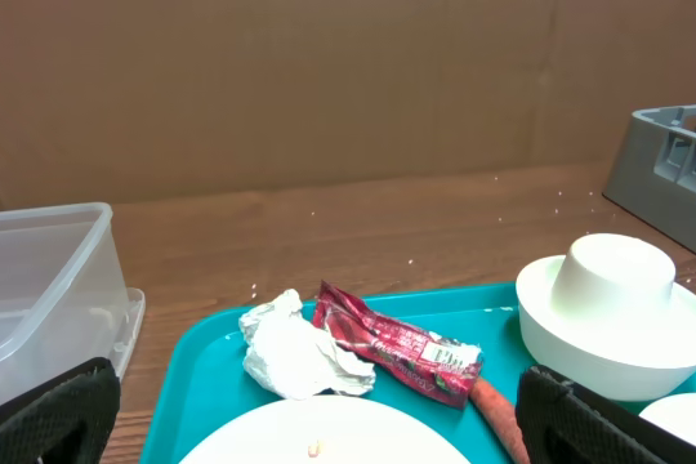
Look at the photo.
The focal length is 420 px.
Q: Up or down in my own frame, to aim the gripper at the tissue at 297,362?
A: Move down.
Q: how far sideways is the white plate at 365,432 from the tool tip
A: Approximately 0.027 m to the right.
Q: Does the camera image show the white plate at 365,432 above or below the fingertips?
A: In the camera image, the white plate at 365,432 is below the fingertips.
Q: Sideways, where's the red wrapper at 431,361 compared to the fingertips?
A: Maybe 0.079 m to the right.
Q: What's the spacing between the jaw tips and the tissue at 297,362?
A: Something like 0.193 m.
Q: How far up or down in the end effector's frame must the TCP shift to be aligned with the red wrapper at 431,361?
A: The gripper should go 0.140 m down.
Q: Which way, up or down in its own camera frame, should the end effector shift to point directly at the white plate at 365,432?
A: I'd say down.
